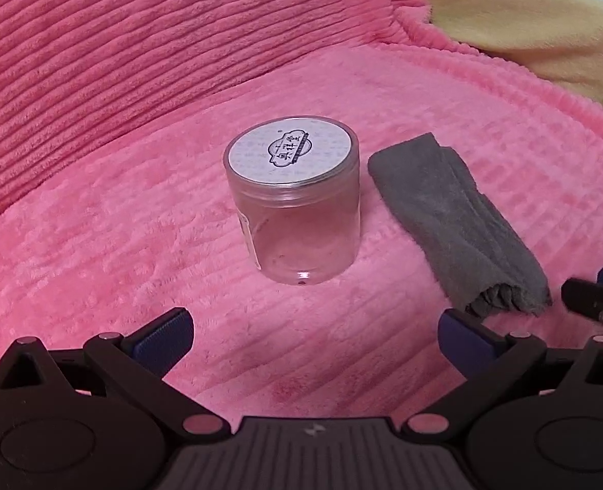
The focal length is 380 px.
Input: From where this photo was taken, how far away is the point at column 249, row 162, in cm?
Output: 23.1
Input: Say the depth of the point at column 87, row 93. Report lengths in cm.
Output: 38.9
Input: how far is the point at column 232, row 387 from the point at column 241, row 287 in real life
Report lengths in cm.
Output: 7.8
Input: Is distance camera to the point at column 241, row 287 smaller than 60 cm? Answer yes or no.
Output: yes
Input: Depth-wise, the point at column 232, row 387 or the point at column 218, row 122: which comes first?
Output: point at column 232, row 387
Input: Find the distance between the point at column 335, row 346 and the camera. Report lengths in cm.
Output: 22.4
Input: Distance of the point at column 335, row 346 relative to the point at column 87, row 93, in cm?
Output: 40.8
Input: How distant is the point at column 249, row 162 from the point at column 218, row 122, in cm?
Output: 25.2
